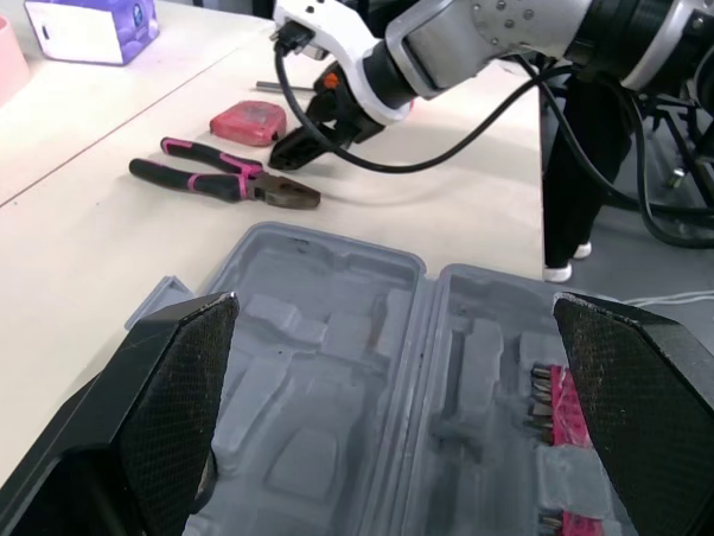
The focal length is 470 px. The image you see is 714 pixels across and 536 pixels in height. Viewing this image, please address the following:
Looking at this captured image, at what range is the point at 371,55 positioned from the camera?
33.6cm

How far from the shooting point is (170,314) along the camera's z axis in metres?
0.08

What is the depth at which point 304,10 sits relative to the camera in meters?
0.33

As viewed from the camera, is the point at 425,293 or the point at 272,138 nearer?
the point at 425,293

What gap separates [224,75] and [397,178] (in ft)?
0.93

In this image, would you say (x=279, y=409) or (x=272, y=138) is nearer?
(x=279, y=409)

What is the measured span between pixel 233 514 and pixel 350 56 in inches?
11.62

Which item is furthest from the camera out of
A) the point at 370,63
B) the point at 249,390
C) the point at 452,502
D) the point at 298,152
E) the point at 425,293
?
the point at 298,152

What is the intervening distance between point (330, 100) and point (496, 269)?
181 millimetres

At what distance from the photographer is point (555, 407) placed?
234 mm

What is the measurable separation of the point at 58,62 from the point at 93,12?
8.2 cm

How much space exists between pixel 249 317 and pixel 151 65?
441 mm

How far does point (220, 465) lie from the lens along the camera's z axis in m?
0.20

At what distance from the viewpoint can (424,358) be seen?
0.24m

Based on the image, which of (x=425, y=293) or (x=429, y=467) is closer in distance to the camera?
(x=429, y=467)

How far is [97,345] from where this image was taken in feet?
0.83

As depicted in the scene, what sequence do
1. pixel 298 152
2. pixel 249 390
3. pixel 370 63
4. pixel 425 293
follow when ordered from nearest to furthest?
1. pixel 249 390
2. pixel 425 293
3. pixel 370 63
4. pixel 298 152

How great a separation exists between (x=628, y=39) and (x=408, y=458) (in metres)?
0.26

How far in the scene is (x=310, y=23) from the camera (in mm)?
324

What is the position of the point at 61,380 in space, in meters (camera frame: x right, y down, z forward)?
(-0.153, 0.058, 0.236)

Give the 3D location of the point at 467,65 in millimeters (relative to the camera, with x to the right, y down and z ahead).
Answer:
(73, -134, 307)

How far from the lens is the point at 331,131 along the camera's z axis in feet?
1.23

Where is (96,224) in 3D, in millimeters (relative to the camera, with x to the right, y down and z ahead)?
(-188, -31, 332)
